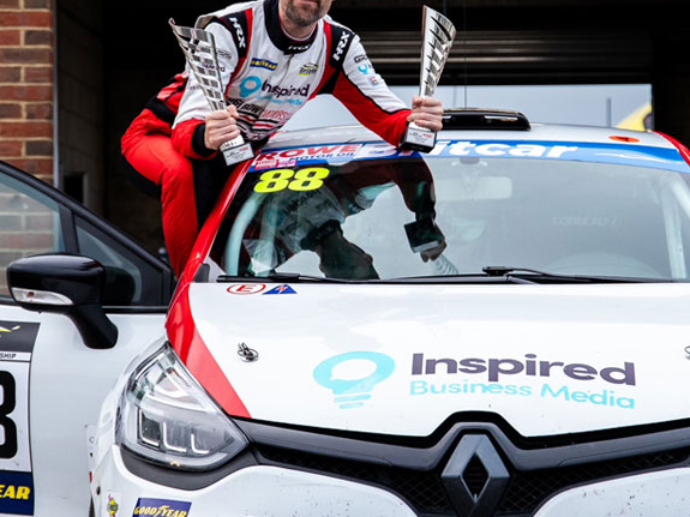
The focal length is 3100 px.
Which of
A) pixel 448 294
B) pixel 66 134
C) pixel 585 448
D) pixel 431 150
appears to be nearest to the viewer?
pixel 585 448

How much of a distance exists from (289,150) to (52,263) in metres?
1.32

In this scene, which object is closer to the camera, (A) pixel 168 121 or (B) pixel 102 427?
(B) pixel 102 427

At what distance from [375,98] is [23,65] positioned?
18.4 ft

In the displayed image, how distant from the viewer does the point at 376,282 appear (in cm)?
834

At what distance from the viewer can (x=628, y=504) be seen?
21.4 ft

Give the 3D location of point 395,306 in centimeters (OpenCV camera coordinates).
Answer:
(13, 12, 777)

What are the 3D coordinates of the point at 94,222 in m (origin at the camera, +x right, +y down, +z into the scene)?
(-0.81, -0.12, 10.03)

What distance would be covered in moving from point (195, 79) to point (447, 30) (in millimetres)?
844

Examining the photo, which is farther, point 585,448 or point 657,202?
point 657,202

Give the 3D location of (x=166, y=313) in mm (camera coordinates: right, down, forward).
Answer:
(-546, 168, 9455)

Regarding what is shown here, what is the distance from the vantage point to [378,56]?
2229cm

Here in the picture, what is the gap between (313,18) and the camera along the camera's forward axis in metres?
10.6

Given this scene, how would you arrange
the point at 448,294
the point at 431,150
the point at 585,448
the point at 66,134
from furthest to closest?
the point at 66,134 → the point at 431,150 → the point at 448,294 → the point at 585,448

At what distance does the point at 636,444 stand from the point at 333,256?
2221mm

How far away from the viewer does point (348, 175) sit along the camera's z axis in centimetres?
942

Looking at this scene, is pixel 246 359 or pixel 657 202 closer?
pixel 246 359

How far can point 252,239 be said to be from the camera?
898cm

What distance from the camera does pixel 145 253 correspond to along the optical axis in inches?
388

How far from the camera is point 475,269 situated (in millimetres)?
8577

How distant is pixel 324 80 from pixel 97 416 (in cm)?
231

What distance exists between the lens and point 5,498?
949 centimetres

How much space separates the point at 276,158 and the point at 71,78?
1071 centimetres
